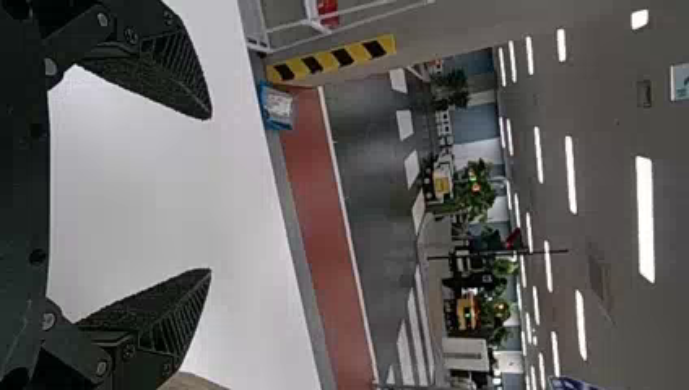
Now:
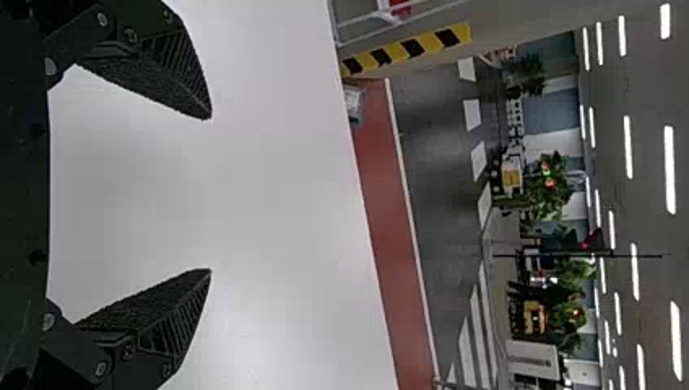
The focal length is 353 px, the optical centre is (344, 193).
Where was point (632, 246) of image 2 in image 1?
[545, 243]
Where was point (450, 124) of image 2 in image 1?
[384, 133]
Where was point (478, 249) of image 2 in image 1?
[413, 253]
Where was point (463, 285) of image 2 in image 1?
[401, 287]
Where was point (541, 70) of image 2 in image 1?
[465, 85]
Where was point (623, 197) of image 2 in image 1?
[536, 199]
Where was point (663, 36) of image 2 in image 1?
[561, 58]
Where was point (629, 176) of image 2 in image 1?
[541, 181]
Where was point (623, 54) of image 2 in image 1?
[531, 72]
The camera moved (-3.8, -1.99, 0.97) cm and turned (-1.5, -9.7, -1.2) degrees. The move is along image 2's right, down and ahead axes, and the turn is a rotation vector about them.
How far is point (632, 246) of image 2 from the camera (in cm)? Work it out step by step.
Same point in image 1: (545, 243)
Lens distortion: small
With the camera's turn undone = (545, 243) rotated by (1.5, 9.7, 1.2) degrees = (631, 245)
Disparity in x = 631 - 632 = -1 px, too small to triangulate
Estimated depth ≈ 695.5 cm
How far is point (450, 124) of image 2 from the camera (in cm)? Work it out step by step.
Same point in image 1: (384, 133)
Lens distortion: small
With the camera's turn undone = (384, 133) rotated by (1.5, 9.7, 1.2) degrees = (448, 123)
Disparity in x = 448 - 450 = -2 px, too small to triangulate
Estimated depth ≈ 504.2 cm
